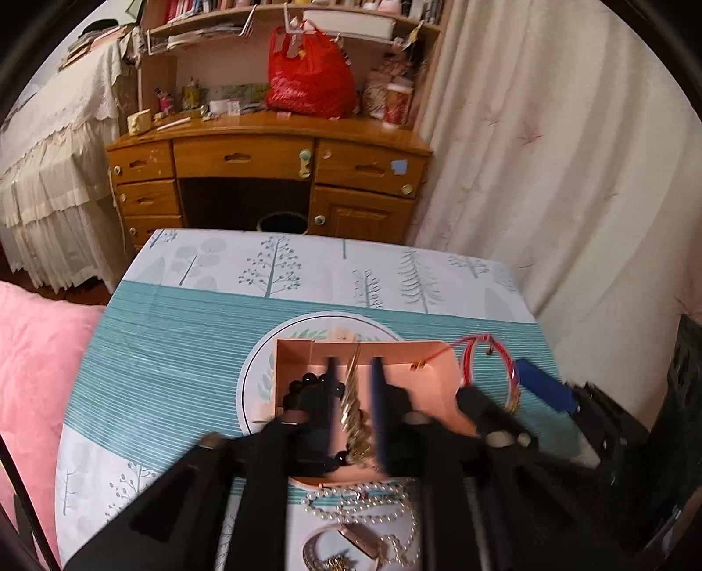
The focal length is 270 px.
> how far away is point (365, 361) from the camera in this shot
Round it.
11in
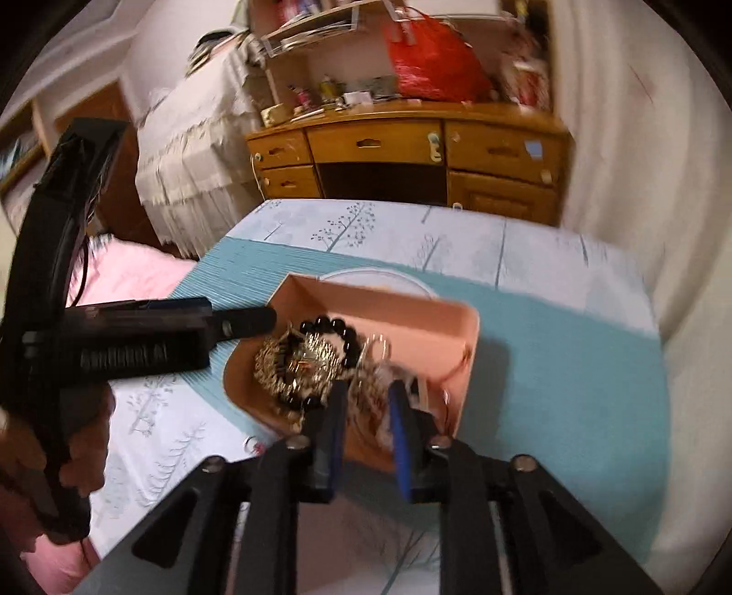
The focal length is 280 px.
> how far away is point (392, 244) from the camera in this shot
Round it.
13in
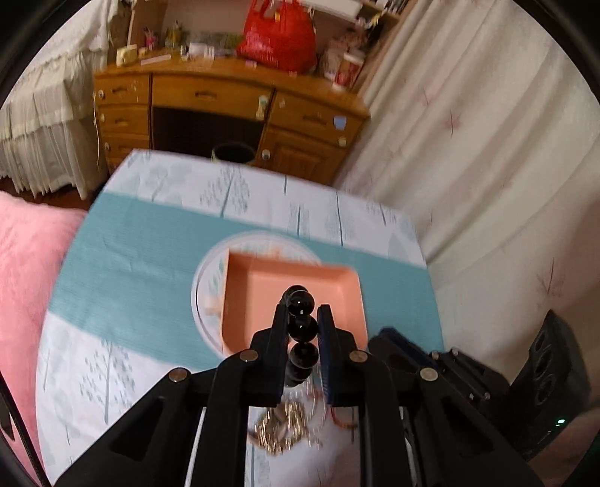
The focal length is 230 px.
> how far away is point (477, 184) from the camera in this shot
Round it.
13in
